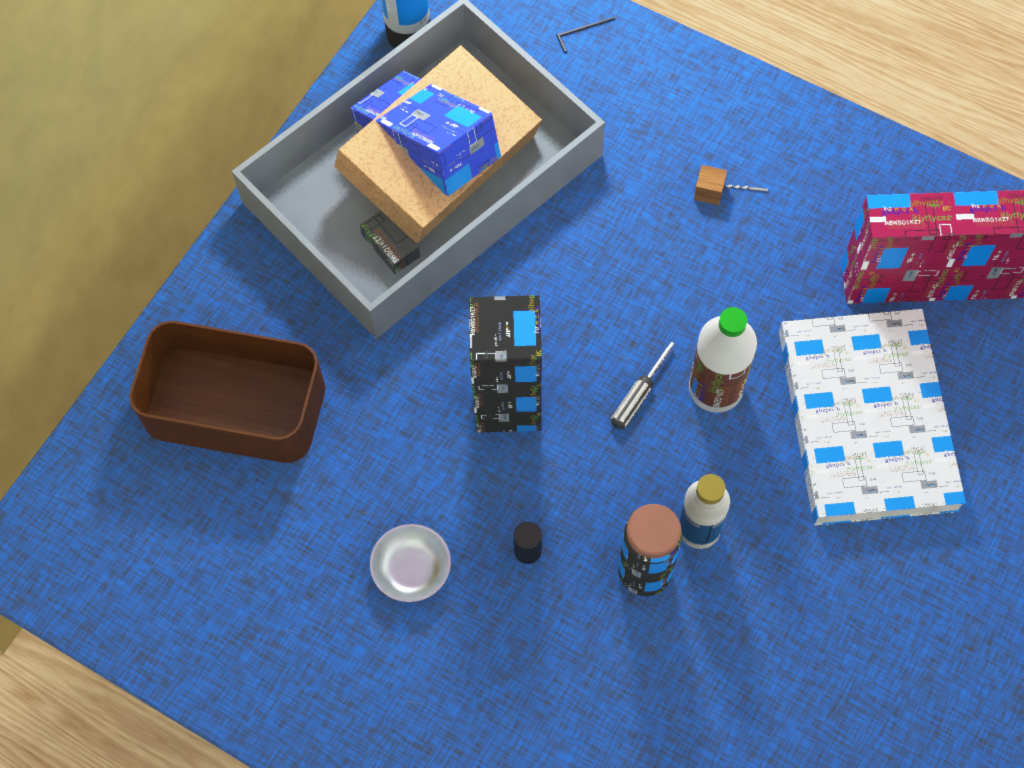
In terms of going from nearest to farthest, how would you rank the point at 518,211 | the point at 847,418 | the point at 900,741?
1. the point at 900,741
2. the point at 847,418
3. the point at 518,211

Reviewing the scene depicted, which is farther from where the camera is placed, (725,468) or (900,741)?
(725,468)

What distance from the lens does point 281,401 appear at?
6.111 ft

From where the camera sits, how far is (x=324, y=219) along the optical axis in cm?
196.2

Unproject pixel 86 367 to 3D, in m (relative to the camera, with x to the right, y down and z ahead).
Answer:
(-0.587, -0.023, 2.165)

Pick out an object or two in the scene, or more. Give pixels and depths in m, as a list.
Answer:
- box [433, 130]: 1.877 m
- cylinder [527, 542]: 1.729 m

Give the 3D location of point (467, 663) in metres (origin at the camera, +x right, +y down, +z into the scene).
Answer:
(-0.049, 0.309, 1.735)

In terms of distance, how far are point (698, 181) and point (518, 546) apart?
52.8cm

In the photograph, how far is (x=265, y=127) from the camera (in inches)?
91.05

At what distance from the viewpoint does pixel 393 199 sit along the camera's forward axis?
1.880 m

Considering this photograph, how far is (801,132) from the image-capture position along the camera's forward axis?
200.6cm

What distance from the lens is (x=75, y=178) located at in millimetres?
1909

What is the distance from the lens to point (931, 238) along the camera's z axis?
69.35 inches

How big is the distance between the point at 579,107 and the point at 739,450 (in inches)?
18.49

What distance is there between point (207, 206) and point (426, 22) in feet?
1.494

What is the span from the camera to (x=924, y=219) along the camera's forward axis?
69.46 inches

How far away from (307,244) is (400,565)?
399 mm

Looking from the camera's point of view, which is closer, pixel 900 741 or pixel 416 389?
pixel 900 741
